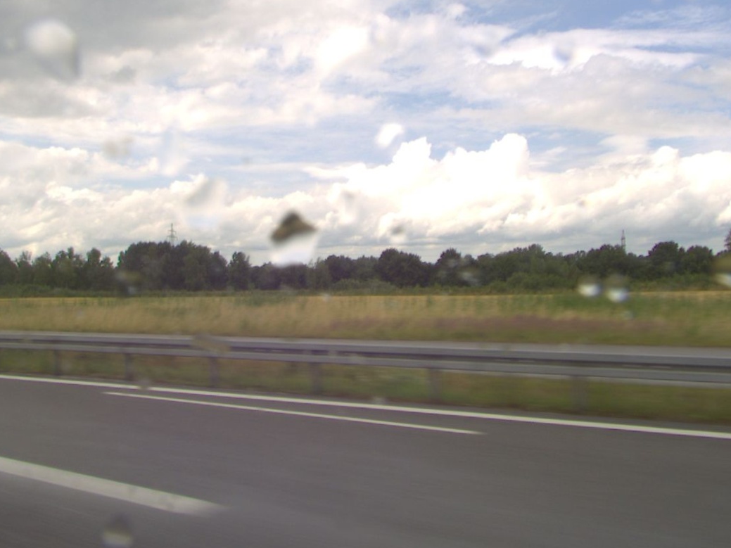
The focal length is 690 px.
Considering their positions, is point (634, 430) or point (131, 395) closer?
point (634, 430)

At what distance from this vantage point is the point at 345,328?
24.7 m

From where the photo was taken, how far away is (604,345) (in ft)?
60.7

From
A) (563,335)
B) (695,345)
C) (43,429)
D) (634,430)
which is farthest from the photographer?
(563,335)

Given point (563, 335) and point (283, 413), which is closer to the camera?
point (283, 413)

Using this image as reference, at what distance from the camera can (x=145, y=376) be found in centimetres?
1304

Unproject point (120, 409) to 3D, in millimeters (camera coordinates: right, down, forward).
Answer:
(-3313, 1751, 9001)

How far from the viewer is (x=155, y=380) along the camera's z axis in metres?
12.7

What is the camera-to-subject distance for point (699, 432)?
824cm

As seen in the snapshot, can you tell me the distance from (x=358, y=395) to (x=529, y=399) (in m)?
2.54

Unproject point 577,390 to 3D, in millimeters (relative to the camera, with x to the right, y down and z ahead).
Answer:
(2975, 1591, 10198)

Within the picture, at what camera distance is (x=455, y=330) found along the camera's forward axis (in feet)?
70.2

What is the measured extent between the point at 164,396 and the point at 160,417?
1.92 m

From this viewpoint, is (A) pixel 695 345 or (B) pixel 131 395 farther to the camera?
(A) pixel 695 345

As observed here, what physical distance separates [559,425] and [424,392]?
100 inches

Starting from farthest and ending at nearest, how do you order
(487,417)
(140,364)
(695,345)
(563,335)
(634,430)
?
(563,335), (695,345), (140,364), (487,417), (634,430)

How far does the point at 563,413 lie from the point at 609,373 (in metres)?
0.85

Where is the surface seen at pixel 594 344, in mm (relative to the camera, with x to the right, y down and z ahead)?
(5815, 1750, 18569)

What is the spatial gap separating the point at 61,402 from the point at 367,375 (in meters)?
5.79

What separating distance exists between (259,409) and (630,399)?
19.4 feet

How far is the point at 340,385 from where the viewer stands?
1134cm

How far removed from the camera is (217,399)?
1008 centimetres

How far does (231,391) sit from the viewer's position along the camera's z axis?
39.0 feet
